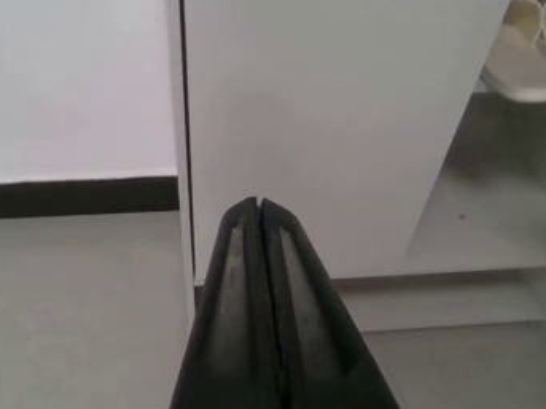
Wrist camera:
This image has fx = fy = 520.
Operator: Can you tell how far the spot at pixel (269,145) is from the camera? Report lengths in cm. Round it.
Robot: approximately 43 centimeters
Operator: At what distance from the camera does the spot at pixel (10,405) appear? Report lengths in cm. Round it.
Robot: approximately 56 centimeters
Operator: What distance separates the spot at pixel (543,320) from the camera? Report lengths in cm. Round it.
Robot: approximately 73 centimeters
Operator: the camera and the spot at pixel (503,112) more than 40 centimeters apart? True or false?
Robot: true
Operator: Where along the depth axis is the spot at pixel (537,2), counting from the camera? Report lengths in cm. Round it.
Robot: approximately 54 centimeters
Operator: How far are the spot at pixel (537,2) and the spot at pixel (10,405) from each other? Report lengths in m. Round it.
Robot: approximately 0.70 meters
